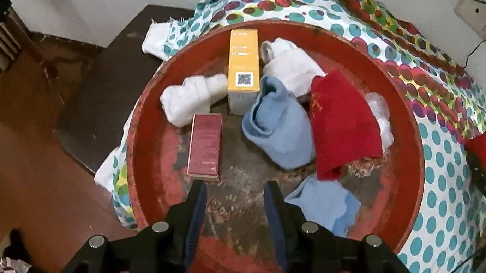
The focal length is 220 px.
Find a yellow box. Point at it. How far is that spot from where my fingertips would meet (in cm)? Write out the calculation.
Where the fingertips would meet: pixel (233, 184), depth: about 13.1 cm
Yellow box: pixel (243, 52), depth: about 21.5 cm
Forward = object depth - fingertip depth = 21.5 - 13.1 = 8.4 cm
Right of the fingertips: about 0.9 cm
Down from the fingertips: about -11.3 cm
Total distance = sqrt(forward^2 + right^2 + down^2) = sqrt(8.4^2 + 0.9^2 + (-11.3)^2) = 14.1 cm
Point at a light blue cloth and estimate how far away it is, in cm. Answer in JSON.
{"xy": [276, 123], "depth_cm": 18.9}
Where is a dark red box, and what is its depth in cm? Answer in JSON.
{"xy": [202, 165], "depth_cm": 19.1}
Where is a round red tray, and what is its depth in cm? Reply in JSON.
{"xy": [235, 268], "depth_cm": 17.6}
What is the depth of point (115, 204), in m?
0.228
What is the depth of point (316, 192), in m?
0.168
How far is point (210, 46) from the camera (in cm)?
25.4
